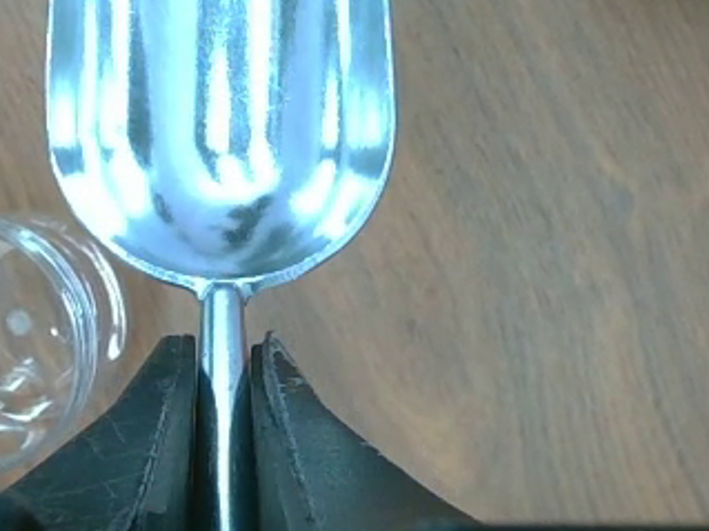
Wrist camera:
**Question:** For the log: distance between the spot at (378, 67) and the spot at (447, 436) in inches? A rough figure will do. Format: JSON
**Answer:** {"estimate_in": 8}

**Question:** I need to know if the spot at (378, 67) is closer than 10 inches to the camera. Format: JSON
**Answer:** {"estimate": true}

**Question:** Do you think the spot at (405, 174) or the spot at (110, 12) is closer to the camera? Format: JSON
**Answer:** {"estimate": "spot at (110, 12)"}

**Question:** How far from the spot at (405, 174) is the spot at (534, 89) in inches? A rough figure will do. Format: JSON
**Answer:** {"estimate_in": 2}

**Question:** Tell me how far into the scene the spot at (534, 89) sits, measured from the camera. In inches, please. A rough figure will do. Format: JSON
**Answer:** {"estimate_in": 12}

**Question:** Say the depth of the spot at (172, 349). In inches, please. A rough figure will do. Format: JSON
**Answer:** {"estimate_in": 5}

**Question:** Let me know the depth of the spot at (54, 394). In inches, please. A rough figure will do. Format: JSON
**Answer:** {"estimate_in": 12}

**Question:** What's the distance to the spot at (447, 436) from the camera position in inches? A rough figure will do. Format: JSON
**Answer:** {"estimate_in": 13}

